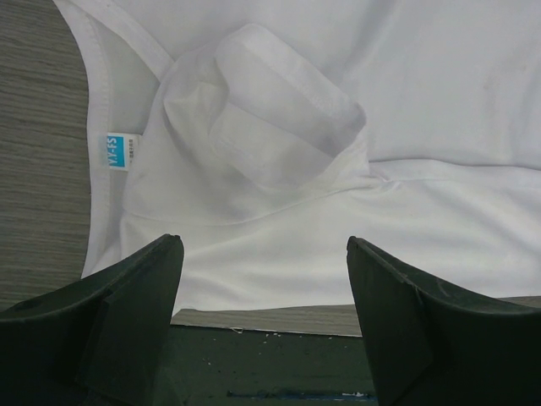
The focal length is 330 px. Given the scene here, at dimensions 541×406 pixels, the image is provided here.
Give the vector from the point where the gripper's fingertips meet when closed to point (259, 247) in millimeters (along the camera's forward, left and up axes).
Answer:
(99, 5, -14)

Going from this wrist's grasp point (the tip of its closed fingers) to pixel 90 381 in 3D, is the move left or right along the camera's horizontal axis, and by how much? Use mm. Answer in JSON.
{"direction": "left", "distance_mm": 37}

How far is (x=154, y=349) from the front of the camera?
0.114 m

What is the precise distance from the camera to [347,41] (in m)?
0.221

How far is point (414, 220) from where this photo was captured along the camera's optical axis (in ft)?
0.867

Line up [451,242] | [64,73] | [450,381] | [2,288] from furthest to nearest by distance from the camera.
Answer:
[451,242]
[2,288]
[64,73]
[450,381]

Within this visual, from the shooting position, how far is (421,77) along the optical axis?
236 mm

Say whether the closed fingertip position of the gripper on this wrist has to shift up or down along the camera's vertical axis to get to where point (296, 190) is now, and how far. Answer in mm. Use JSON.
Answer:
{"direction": "up", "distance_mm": 29}

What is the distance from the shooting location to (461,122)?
250 millimetres

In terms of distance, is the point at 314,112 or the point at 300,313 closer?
the point at 314,112

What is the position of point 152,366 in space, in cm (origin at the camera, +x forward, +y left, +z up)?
(11.2, 4.0, -5.5)

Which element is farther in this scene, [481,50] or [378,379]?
[481,50]

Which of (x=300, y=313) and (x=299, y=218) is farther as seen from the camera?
(x=300, y=313)

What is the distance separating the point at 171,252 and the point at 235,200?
108 mm

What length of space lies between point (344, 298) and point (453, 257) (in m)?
0.100

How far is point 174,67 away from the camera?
208 millimetres

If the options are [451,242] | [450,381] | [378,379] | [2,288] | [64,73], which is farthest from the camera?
[451,242]

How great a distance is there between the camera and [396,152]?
0.813ft

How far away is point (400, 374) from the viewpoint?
9.1cm

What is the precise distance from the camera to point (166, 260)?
0.419 ft

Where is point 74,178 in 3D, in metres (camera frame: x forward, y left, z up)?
(0.216, 0.129, 0.018)

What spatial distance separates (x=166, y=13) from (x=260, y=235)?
0.157m

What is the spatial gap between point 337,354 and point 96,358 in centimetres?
25.0

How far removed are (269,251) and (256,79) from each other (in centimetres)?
12.3

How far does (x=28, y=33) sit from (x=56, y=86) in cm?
3.1

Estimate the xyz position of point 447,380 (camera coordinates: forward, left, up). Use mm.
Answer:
(69, -37, -37)

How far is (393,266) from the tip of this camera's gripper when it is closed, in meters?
0.061
